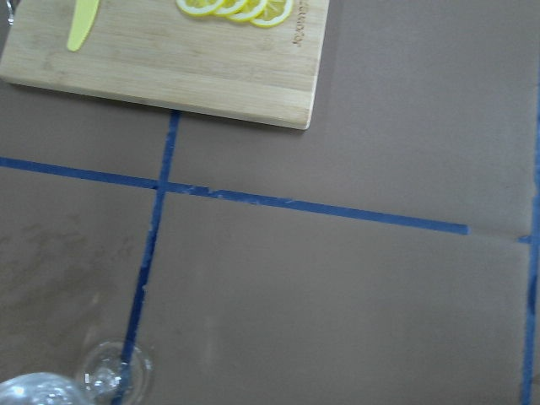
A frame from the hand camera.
### Tell me if pixel x=56, y=192 is nearer to the camera than 0.6 meters. Reply YES or NO.
YES

### Tell me the distance from the camera to pixel x=265, y=29. Reply in plain English.
I'd say 0.418 meters.

### What distance separates pixel x=215, y=21 from the camera? Reply in plain English.
The depth is 0.418 meters.

### Please determine how far apart pixel x=288, y=40 and pixel x=139, y=382 are. Reply in plain English.
Approximately 0.379 meters.

### From pixel x=364, y=99, how far is pixel x=215, y=21? Reply in plain English.
Around 0.181 meters, point to point.

### How far away from the viewer does pixel x=288, y=40 sit? Reply in plain English.
0.417 meters or so.

